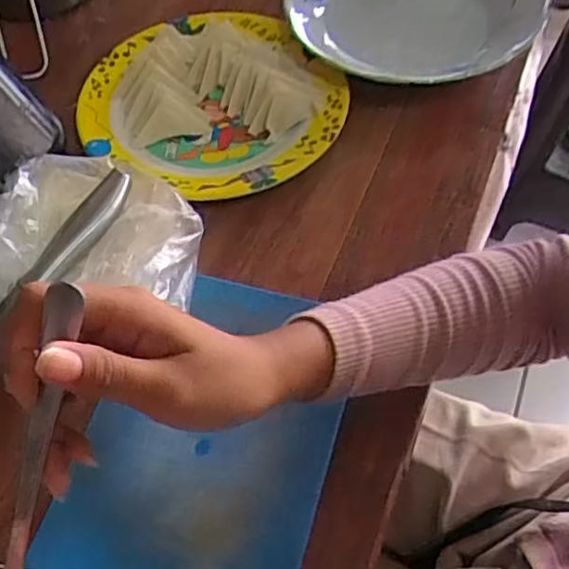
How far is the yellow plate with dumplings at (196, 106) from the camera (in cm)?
55.9
